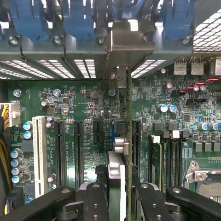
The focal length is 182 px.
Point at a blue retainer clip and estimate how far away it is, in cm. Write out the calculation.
Position in the image: (37, 20)
Edges: (13, 23), (44, 16)
Size in the image = sqrt((44 - 13)^2 + (23 - 16)^2) = 32 px
Actual size: about 1.2 cm
Depth = focal length * actual size / size in the image = 182 * 1.2 / 32 = 6.8 cm
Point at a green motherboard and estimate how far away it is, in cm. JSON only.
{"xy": [84, 99], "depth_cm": 19.5}
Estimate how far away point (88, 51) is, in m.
0.086
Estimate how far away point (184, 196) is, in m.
0.093
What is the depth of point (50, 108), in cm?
19.4
